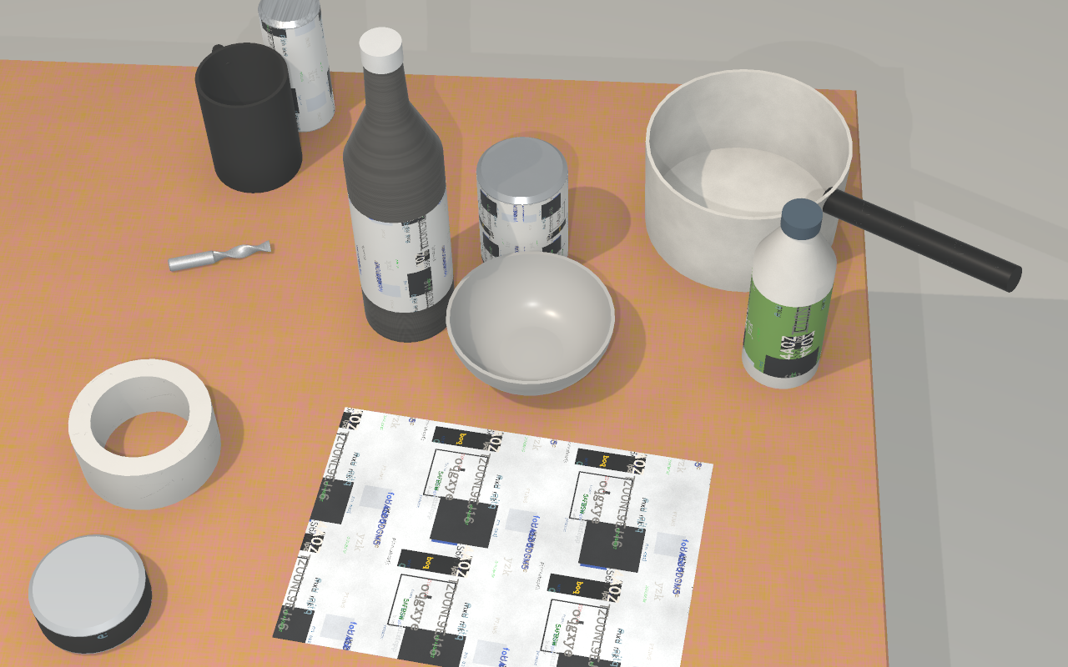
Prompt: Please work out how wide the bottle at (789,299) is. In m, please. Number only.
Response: 0.06

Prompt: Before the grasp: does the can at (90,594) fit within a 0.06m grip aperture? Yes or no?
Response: No

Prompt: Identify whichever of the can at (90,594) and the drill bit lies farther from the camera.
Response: drill bit

